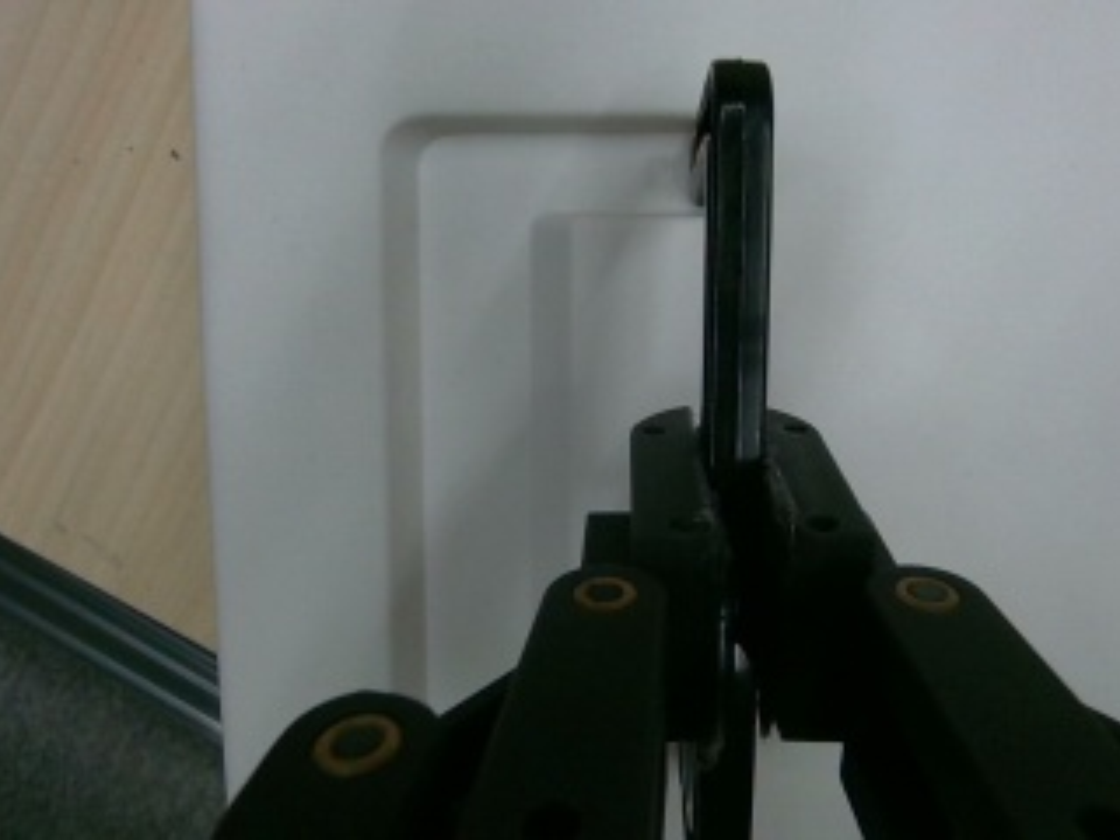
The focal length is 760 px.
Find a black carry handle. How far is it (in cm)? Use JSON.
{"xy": [736, 113], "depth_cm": 8.8}
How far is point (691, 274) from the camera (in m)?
0.168
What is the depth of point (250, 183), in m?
0.163
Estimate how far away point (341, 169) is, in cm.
16.3
